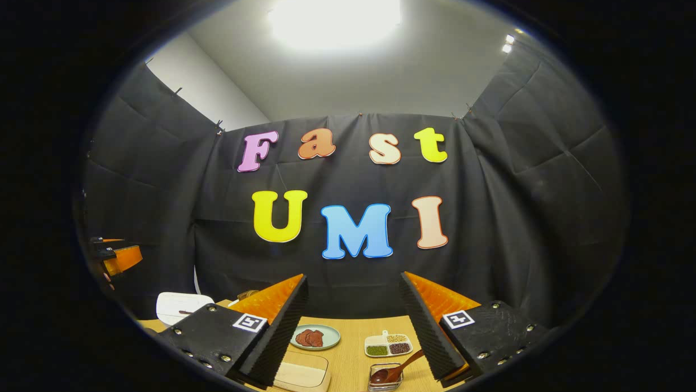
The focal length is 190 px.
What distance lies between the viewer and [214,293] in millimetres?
761

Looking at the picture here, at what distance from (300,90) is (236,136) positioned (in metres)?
1.425

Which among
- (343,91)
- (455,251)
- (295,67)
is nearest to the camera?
(455,251)

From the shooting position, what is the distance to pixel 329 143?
1.077m

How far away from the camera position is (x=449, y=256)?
2.622 feet

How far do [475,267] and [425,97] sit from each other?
2.193 metres

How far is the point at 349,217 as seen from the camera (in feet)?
3.030

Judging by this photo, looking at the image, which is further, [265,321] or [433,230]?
[433,230]

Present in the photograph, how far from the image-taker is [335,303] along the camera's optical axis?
0.772 m

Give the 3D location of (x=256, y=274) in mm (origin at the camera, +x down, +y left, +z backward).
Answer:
(488, 506, -821)

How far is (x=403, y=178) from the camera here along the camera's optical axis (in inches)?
37.98

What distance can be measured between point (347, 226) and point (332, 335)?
59.3cm

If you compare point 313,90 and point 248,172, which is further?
point 313,90

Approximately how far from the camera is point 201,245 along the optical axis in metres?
0.837

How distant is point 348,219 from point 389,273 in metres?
0.376

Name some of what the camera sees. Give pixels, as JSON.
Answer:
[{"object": "pale green plate", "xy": [314, 336]}, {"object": "small clear glass dish", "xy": [385, 387]}]

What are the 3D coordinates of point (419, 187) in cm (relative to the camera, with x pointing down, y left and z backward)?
(-5.2, -38.8, -94.0)

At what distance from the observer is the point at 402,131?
1070 millimetres
